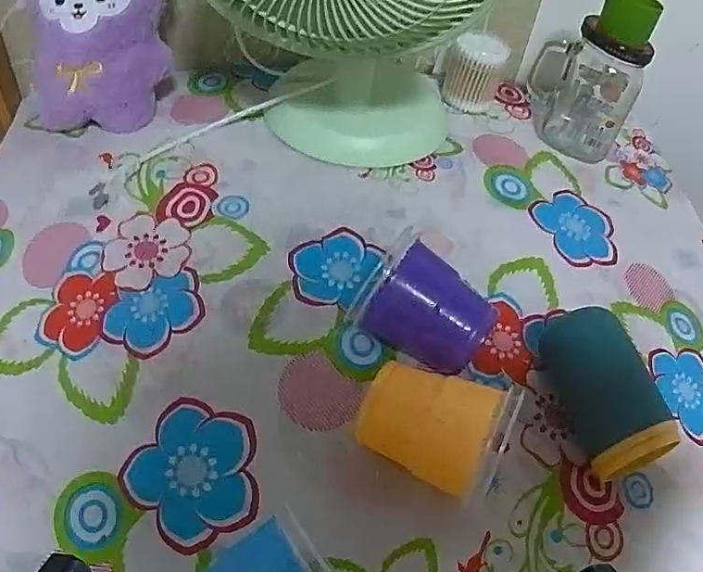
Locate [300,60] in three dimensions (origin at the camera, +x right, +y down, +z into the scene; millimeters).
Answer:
(-50, -237, 561)

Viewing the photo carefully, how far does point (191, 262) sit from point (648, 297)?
37.8 centimetres

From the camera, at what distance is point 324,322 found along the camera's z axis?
391 millimetres

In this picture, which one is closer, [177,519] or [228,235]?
[177,519]

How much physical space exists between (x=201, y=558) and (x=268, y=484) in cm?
6.0

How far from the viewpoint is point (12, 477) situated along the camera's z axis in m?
0.30

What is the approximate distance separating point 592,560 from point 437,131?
0.39 meters

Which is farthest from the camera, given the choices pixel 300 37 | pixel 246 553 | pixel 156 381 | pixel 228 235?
pixel 228 235

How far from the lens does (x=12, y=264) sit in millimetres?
397

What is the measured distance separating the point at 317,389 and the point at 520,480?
5.64 inches

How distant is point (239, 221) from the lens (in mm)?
442

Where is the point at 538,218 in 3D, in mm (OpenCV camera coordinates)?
(164, -64, 484)

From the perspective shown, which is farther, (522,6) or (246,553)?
(522,6)

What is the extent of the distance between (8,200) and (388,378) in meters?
0.37

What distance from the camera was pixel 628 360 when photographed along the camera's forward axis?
0.34 m

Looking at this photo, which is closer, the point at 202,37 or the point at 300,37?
the point at 300,37

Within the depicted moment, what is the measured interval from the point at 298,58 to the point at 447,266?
0.32 metres

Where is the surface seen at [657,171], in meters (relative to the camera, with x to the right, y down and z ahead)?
(0.341, -0.143, 0.569)

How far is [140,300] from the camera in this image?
387 mm

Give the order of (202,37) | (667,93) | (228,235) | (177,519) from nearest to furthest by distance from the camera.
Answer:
1. (177,519)
2. (228,235)
3. (202,37)
4. (667,93)

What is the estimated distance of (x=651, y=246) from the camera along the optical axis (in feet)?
1.60

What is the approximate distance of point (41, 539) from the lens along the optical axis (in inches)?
10.92

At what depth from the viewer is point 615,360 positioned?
13.28 inches
